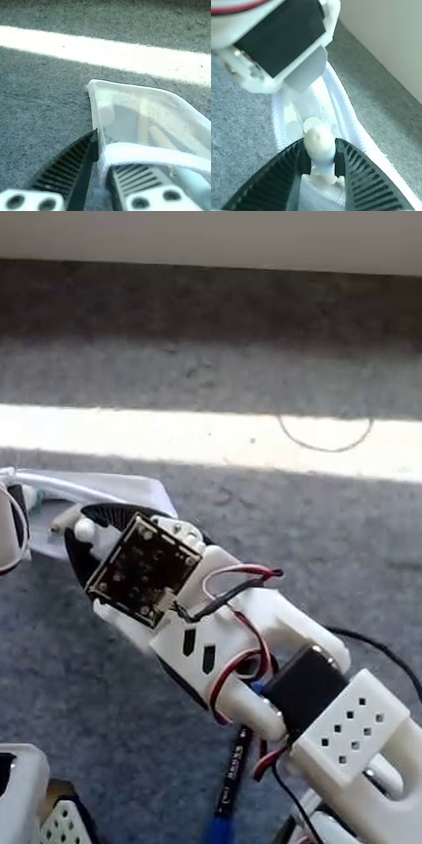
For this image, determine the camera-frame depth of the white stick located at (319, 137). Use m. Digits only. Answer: 0.115
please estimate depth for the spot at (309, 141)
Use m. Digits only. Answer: 0.116
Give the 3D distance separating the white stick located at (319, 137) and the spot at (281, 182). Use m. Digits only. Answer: 0.029
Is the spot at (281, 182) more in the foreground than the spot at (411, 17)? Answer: yes
